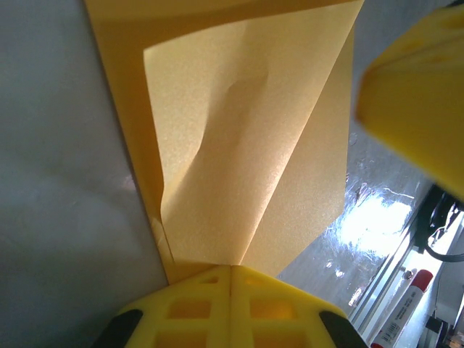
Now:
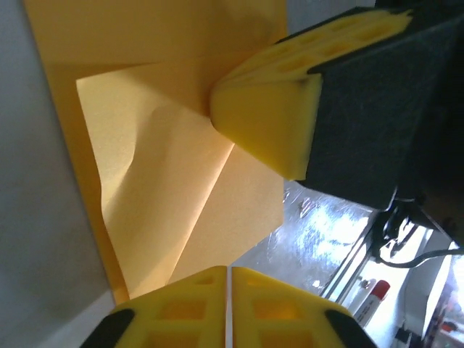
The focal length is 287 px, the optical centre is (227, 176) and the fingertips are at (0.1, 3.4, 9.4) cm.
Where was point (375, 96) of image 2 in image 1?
out of view
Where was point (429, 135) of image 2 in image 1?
out of view
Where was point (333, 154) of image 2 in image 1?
out of view
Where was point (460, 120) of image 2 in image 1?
out of view
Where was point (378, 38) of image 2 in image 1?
out of view
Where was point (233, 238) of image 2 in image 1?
[295, 232]
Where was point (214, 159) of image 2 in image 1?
[285, 146]
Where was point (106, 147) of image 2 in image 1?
[173, 137]
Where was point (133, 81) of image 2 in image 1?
[210, 48]
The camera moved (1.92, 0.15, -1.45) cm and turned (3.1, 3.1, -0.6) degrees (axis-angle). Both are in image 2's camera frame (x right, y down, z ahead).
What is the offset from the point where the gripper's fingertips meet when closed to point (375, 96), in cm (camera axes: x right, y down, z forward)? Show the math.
In image 1: out of view, so can't triangulate
Depth ≈ 7.5 cm
Right of the camera = (x - centre x) · depth / focal length = (375 - 227) · 7.5 / 287 = 3.9 cm
Down from the camera = (y - centre y) · depth / focal length = (96 - 176) · 7.5 / 287 = -2.1 cm
Offset = (right, down, depth) - fingertips = (3.9, -2.1, 7.5) - (0.1, 3.4, 9.4) = (3.8, -5.5, -1.9) cm
Would the fingertips close on that exact spot? no
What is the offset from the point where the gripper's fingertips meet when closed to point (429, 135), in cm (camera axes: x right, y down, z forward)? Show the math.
In image 1: out of view, so can't triangulate
Depth ≈ 8.6 cm
Right of the camera = (x - centre x) · depth / focal length = (429 - 227) · 8.6 / 287 = 6.1 cm
Down from the camera = (y - centre y) · depth / focal length = (135 - 176) · 8.6 / 287 = -1.2 cm
Offset = (right, down, depth) - fingertips = (6.1, -1.2, 8.6) - (0.1, 3.4, 9.4) = (6.0, -4.6, -0.8) cm
Would the fingertips close on that exact spot? no
